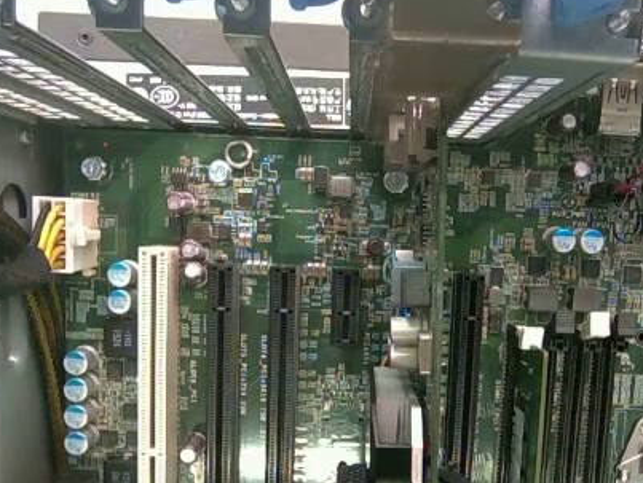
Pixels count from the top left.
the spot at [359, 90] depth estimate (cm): 13.9
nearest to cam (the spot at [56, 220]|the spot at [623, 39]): spot at [623, 39]
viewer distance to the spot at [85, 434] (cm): 21.2
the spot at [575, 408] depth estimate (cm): 20.8
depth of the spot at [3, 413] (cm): 19.4
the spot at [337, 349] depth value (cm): 21.3
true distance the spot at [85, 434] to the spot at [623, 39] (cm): 19.6
